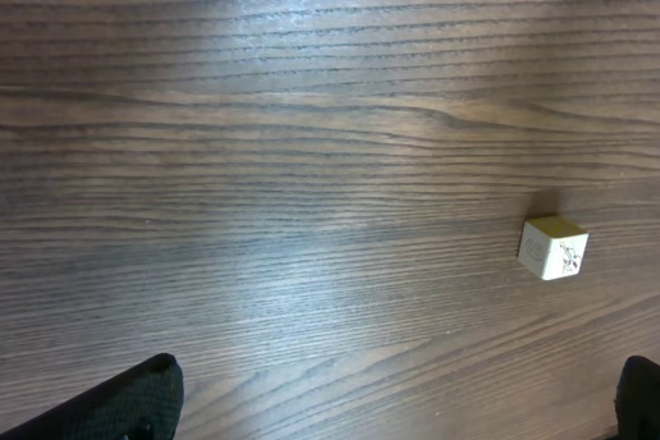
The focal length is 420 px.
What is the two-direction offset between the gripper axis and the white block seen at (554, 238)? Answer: Right 10.0 cm and down 4.4 cm
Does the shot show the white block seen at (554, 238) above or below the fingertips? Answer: Above
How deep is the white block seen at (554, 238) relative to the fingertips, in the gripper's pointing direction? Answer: 15.7 cm
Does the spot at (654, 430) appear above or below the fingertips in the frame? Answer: Below
